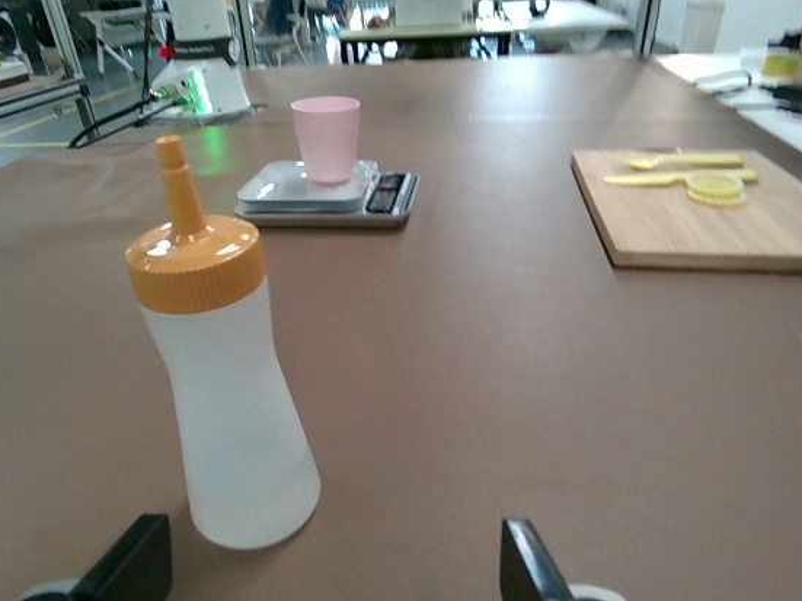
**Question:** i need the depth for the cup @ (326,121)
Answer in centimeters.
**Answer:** The depth is 59.9cm.

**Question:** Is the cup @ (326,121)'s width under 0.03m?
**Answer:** no

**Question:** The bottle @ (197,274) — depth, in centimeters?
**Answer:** I'd say 19.0cm.

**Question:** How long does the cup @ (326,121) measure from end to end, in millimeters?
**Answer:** It's 101mm long.

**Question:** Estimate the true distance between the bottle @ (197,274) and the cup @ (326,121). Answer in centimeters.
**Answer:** Roughly 45.5cm in a straight line.

